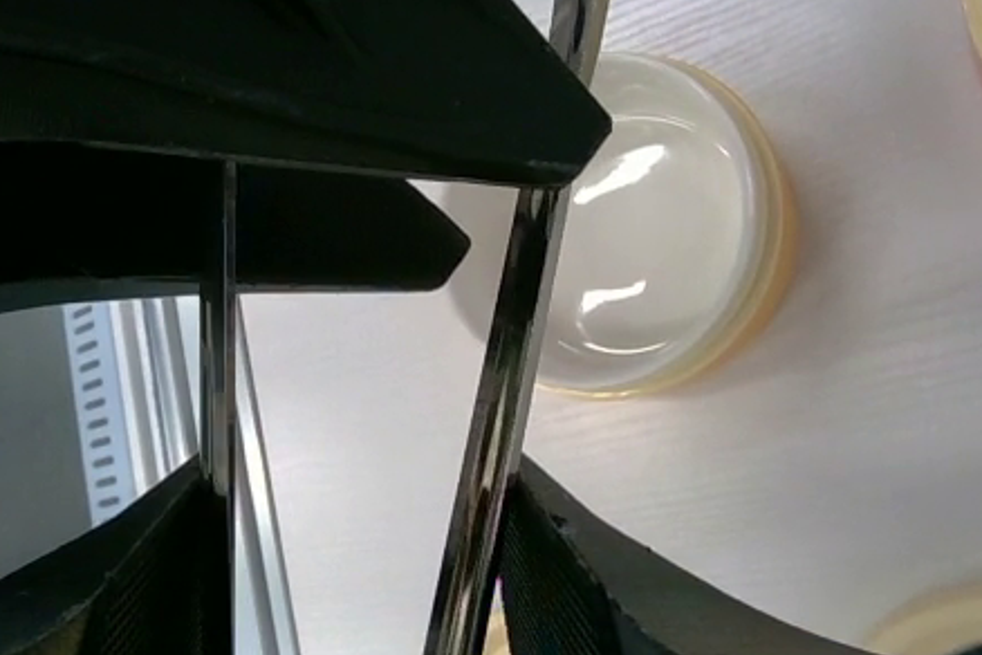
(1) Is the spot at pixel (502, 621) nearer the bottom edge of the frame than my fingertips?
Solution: Yes.
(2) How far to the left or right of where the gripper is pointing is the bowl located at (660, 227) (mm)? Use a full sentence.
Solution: The horizontal offset in the image from the tool tip to the bowl located at (660, 227) is 104 mm to the right.
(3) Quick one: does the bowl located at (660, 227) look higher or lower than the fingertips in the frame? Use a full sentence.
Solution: The bowl located at (660, 227) is higher in the frame.
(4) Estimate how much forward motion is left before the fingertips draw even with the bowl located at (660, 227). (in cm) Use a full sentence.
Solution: Along where the gripper points, the separation between its tips and the bowl located at (660, 227) is 15.2 cm.
